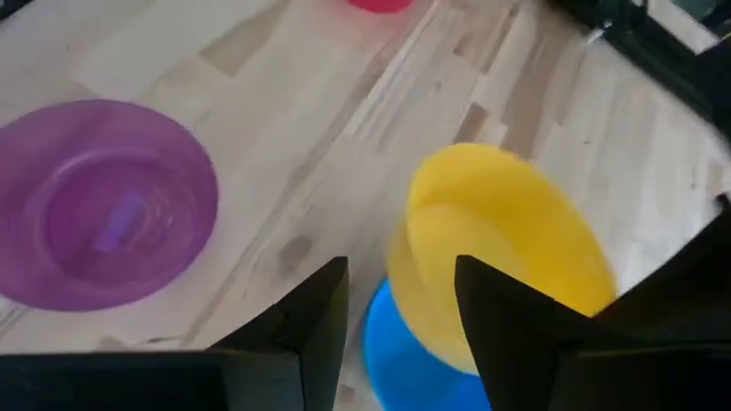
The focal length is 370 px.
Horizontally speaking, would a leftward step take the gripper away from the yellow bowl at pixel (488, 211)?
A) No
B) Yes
B
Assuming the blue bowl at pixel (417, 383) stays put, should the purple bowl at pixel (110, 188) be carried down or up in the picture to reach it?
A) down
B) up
A
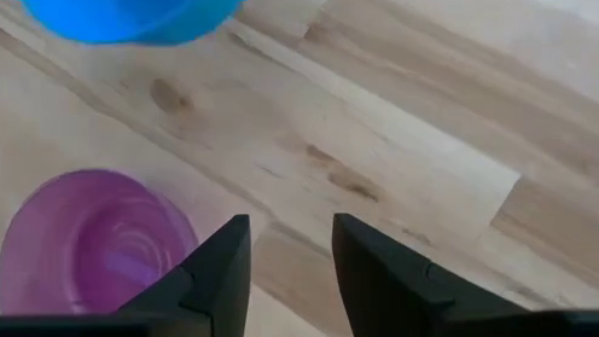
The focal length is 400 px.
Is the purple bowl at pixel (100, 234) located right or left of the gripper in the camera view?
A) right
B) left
B
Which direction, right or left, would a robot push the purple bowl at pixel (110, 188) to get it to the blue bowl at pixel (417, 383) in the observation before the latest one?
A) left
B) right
B
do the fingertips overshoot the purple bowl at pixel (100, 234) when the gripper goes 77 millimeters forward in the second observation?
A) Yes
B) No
B
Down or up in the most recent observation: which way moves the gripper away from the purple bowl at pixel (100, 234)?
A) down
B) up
B
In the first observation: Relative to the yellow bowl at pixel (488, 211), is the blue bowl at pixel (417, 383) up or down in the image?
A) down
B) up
A
